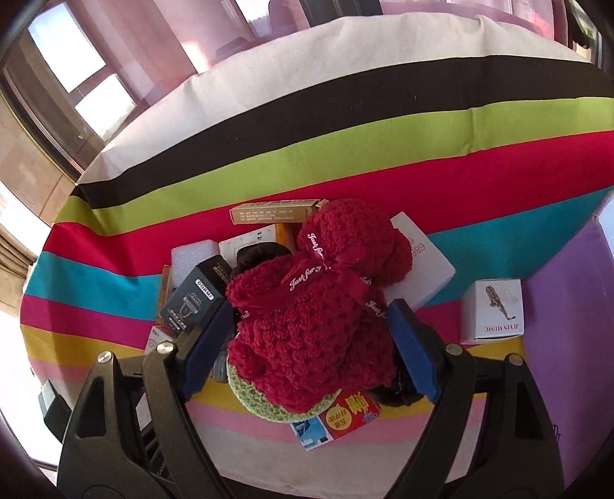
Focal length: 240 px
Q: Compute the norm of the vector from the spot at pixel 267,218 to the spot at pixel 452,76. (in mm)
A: The vector from the spot at pixel 267,218 to the spot at pixel 452,76 has a length of 199 mm.
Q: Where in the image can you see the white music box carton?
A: 493,311
